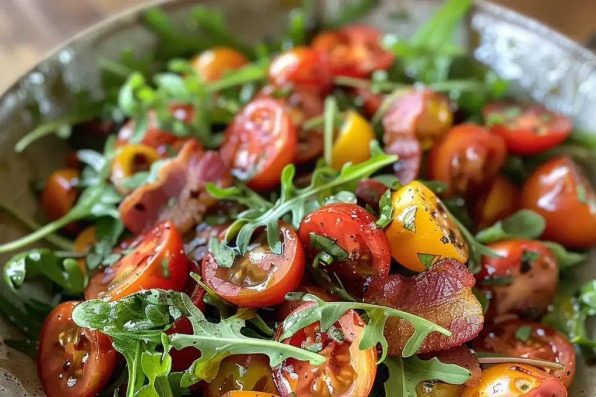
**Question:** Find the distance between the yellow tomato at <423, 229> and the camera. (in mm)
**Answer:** 250 mm

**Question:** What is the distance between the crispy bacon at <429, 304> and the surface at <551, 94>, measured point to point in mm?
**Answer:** 133 mm

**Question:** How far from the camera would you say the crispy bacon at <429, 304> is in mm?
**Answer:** 244 mm

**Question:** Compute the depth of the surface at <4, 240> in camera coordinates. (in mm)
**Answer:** 292 mm

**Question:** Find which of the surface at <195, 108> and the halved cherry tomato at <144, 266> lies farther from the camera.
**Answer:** The surface at <195, 108>

